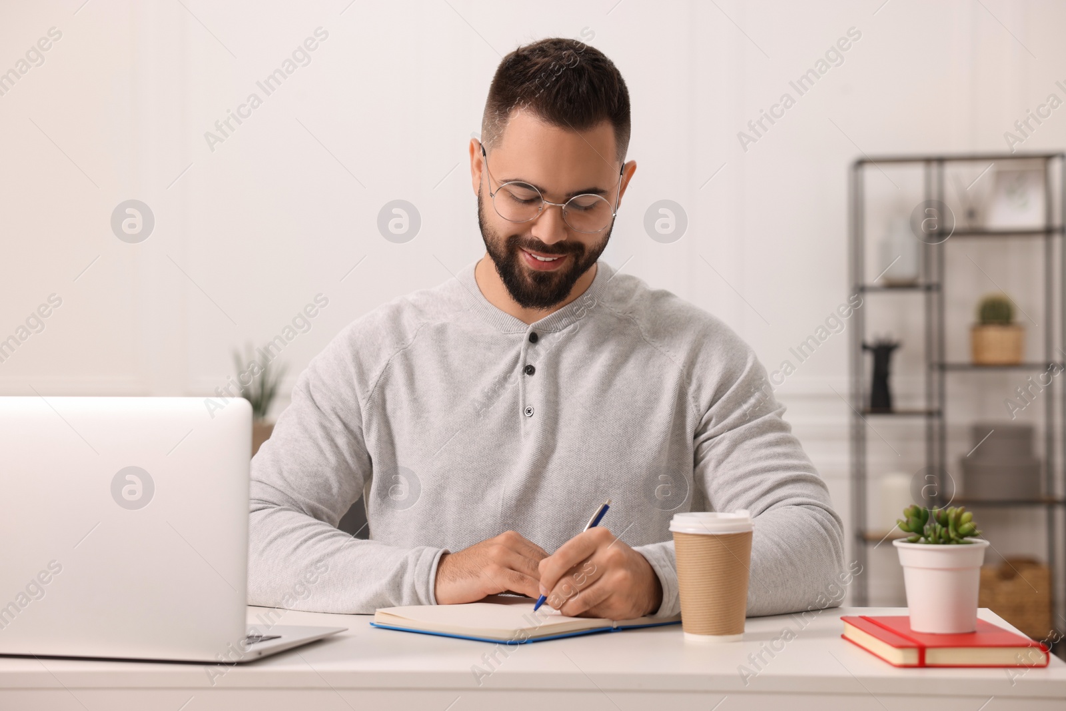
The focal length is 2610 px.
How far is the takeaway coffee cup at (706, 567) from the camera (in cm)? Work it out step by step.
Opposite edges: (710, 512), (717, 641)
True size ≈ 13.5 cm
Size in pixels = √((717 − 710)² + (641 − 512)²) = 129 px
Depth = focal length × true size / size in pixels = 2610 × 13.5 / 129 = 273.1 cm
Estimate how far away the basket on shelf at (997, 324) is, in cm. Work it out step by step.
Opposite edges: (997, 293), (997, 364)
True size ≈ 18.6 cm
Size in pixels = 364 − 293 = 71 px
Depth = focal length × true size / size in pixels = 2610 × 18.6 / 71 = 683.7 cm
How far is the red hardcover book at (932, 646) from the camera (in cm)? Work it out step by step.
Opposite edges: (851, 641), (1035, 641)
True size ≈ 18.4 cm
Size in pixels = 1035 − 851 = 184 px
Depth = focal length × true size / size in pixels = 2610 × 18.4 / 184 = 261.0 cm
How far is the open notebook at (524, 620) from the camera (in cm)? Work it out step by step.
Opposite edges: (373, 618), (680, 618)
True size ≈ 32.7 cm
Size in pixels = 680 − 373 = 307 px
Depth = focal length × true size / size in pixels = 2610 × 32.7 / 307 = 278.0 cm
